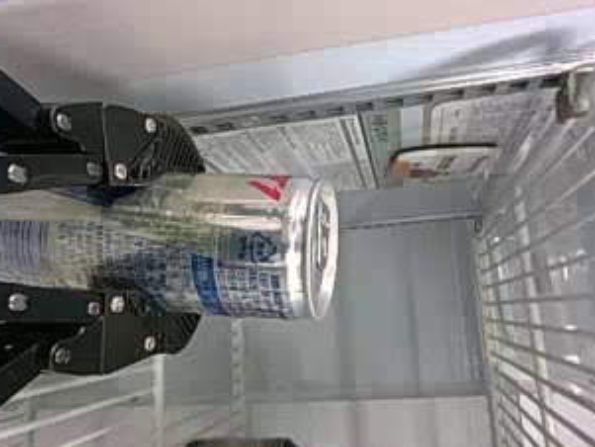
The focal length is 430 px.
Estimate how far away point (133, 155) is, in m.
0.14
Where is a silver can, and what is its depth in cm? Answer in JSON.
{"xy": [220, 242], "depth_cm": 13.3}
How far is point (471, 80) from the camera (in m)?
0.19
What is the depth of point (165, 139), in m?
0.15
